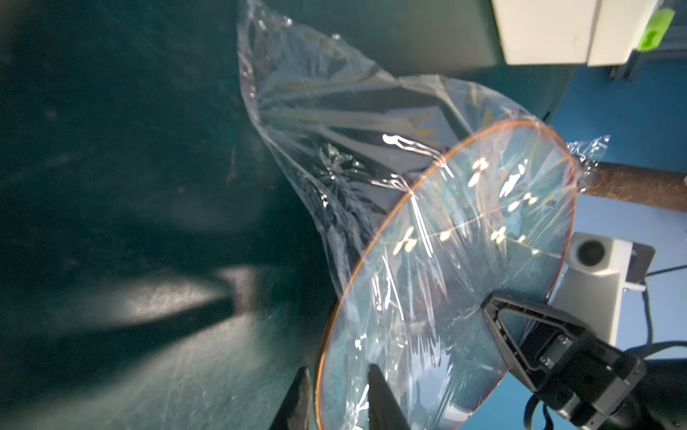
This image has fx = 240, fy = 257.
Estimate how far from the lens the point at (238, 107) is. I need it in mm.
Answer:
70
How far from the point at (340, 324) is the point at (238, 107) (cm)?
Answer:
8
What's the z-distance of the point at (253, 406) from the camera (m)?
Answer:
0.12
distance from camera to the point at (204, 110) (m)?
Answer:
0.07
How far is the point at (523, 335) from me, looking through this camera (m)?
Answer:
0.20
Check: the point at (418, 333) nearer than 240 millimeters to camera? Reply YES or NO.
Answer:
YES
